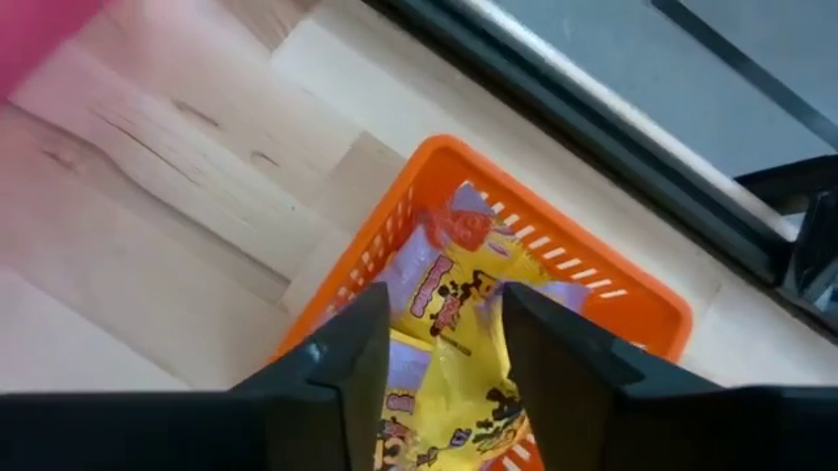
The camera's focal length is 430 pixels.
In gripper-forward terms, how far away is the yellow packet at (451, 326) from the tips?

32 millimetres

